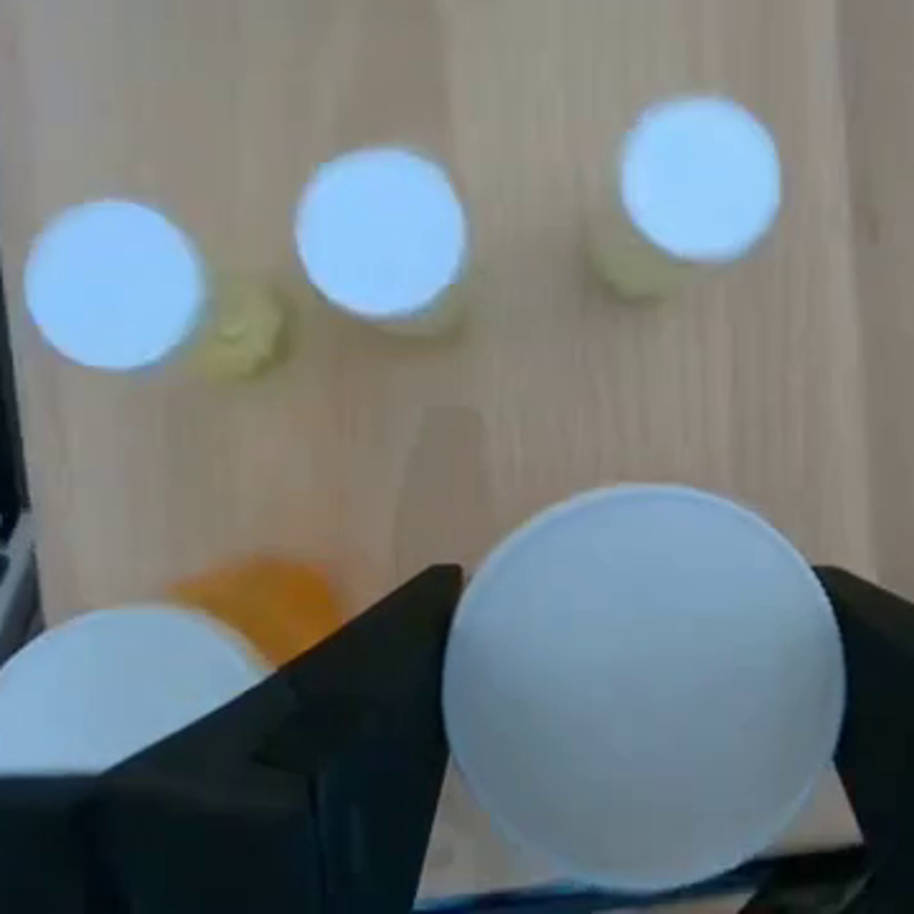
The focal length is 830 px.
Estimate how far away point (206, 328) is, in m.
0.136
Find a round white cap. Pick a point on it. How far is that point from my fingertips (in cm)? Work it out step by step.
Where the fingertips would meet: pixel (651, 592), depth ~ 10.9 cm
Round white cap: pixel (382, 211), depth ~ 12.9 cm
Ahead = object depth - fingertip depth = 12.9 - 10.9 = 2.0 cm
Right of the fingertips ~ -4.0 cm
Down from the fingertips ~ -5.6 cm
Straight-line distance = sqrt(ahead**2 + right**2 + down**2) = sqrt(2.0**2 + (-4.0)**2 + (-5.6)**2) = 7.2 cm
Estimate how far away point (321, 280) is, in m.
0.129
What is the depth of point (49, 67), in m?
0.182
